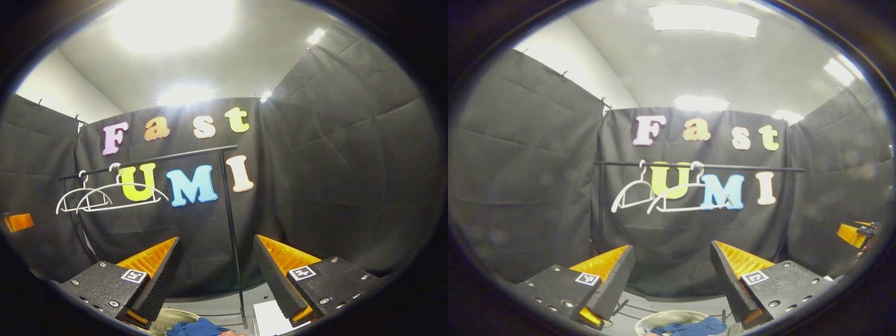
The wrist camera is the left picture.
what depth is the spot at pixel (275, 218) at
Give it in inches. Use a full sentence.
The depth of the spot at pixel (275, 218) is 41.8 inches.
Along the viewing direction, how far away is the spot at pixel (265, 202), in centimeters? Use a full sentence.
The spot at pixel (265, 202) is at a depth of 111.3 centimeters.
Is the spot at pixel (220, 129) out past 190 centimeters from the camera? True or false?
False
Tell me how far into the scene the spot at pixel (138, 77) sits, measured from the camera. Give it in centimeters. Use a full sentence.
The spot at pixel (138, 77) sits 174.1 centimeters from the camera.
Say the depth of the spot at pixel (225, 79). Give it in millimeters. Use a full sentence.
Relative to the camera, the spot at pixel (225, 79) sits at a depth of 2358 millimeters.
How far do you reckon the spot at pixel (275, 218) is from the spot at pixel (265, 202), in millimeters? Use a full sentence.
Measured point to point, the spot at pixel (275, 218) and the spot at pixel (265, 202) are 172 millimeters apart.
